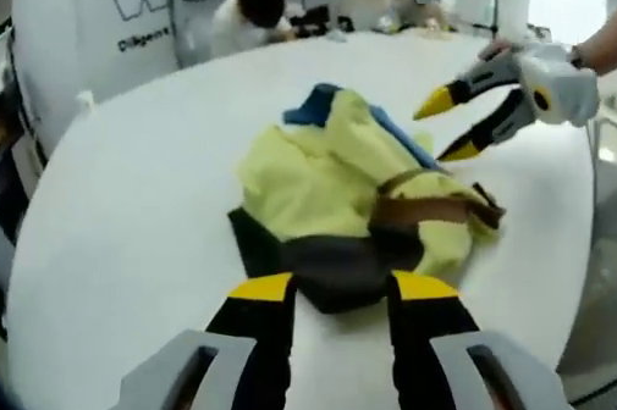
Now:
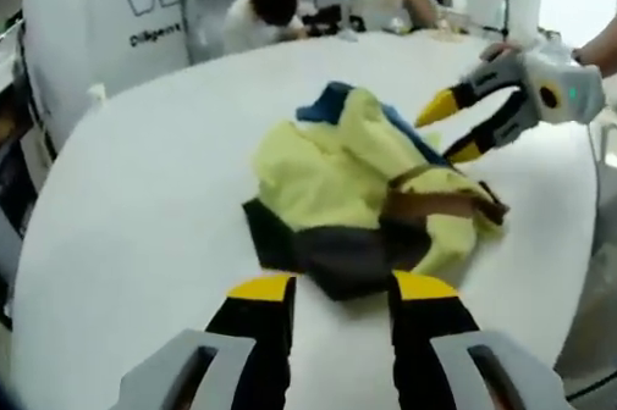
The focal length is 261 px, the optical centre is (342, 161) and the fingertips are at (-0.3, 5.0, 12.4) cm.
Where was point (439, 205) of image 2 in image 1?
[431, 211]
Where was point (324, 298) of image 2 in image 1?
[313, 310]
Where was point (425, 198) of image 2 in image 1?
[416, 203]
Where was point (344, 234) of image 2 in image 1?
[332, 243]
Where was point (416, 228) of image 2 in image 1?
[408, 235]
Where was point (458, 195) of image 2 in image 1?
[451, 200]
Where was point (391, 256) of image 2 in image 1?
[383, 264]
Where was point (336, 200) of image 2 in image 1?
[324, 208]
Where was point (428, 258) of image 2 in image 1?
[422, 265]
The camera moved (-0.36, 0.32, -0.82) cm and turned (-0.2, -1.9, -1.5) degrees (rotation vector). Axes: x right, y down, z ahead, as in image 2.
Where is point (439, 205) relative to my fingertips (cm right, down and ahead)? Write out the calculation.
In image 1: (431, 211)
Lens distortion: small
With the camera's turn undone = (431, 211) rotated by (0.2, 1.9, 1.5) degrees = (439, 213)
Disparity in y = 213 - 205 = 8 px, too small to triangulate
Depth ≈ 17.5 cm
Right of the camera ≈ 6.9 cm
Down from the camera ≈ 3.2 cm
Offset = (right, down, depth) - fingertips = (6.9, 3.2, 17.5) - (-0.3, 5.0, 12.4) = (7.2, -1.8, 5.1) cm
Between the fingers? no
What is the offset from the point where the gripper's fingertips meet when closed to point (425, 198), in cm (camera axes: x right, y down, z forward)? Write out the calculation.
In image 1: (416, 203)
Lens distortion: small
With the camera's turn undone = (416, 203) rotated by (0.2, 1.9, 1.5) degrees = (424, 205)
Disparity in y = 205 - 198 = 7 px, too small to triangulate
Depth ≈ 17.8 cm
Right of the camera ≈ 5.9 cm
Down from the camera ≈ 2.6 cm
Offset = (right, down, depth) - fingertips = (5.9, 2.6, 17.8) - (-0.3, 5.0, 12.4) = (6.2, -2.4, 5.4) cm
Between the fingers? no
